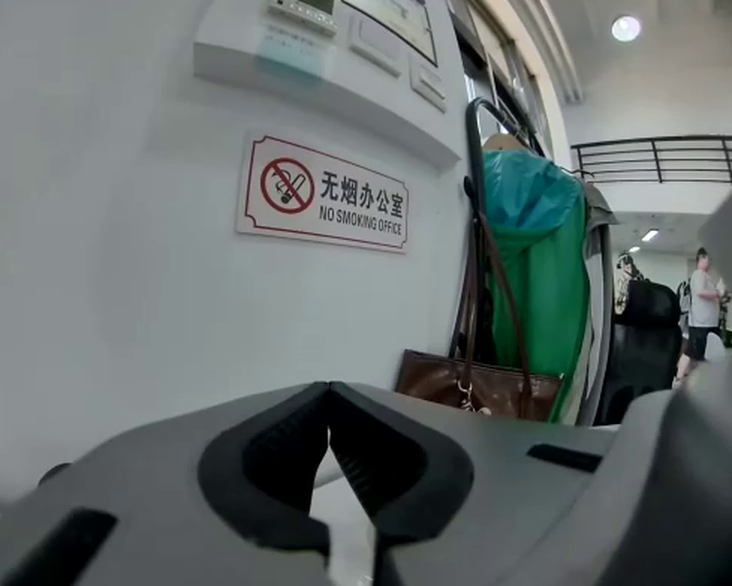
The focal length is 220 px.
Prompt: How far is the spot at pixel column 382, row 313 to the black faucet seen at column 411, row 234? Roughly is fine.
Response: Can't see any black faucet.

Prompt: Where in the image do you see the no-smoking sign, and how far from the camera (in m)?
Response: column 327, row 195, 0.26 m

